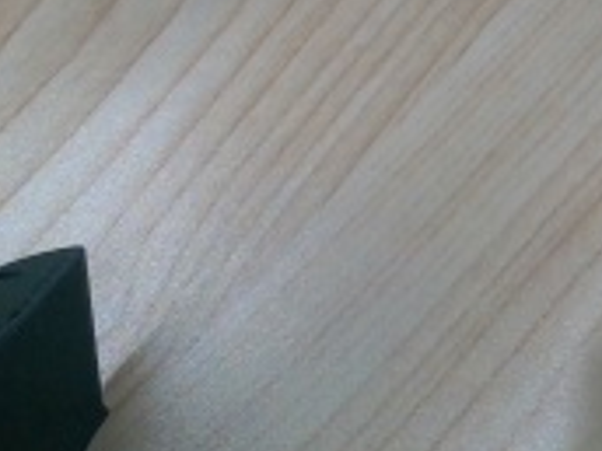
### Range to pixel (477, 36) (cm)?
13.4

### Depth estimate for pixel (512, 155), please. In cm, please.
12.1

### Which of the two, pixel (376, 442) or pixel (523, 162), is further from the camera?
pixel (523, 162)

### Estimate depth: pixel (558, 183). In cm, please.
11.8

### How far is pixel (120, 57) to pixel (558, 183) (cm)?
7.6

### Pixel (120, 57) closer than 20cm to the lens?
yes

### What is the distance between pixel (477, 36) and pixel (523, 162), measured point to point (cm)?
2.7

